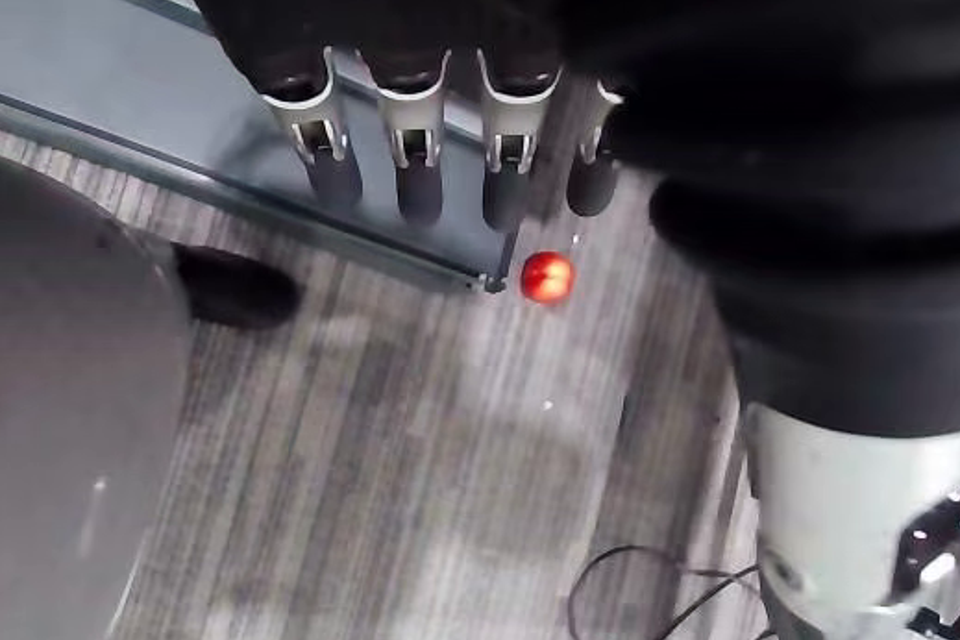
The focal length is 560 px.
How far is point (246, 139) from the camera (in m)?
0.42
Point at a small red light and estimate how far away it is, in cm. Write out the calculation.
Position in the image: (546, 280)
Edge pixels: (522, 272), (573, 282)
Span in the image = √((573 - 522)² + (282 - 272)²) = 52 px
Real span ≈ 5.9 cm
Depth = focal length · real span / span in the image = 560 · 5.9 / 52 = 63.5 cm
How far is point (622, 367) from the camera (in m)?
0.73
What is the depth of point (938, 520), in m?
0.10
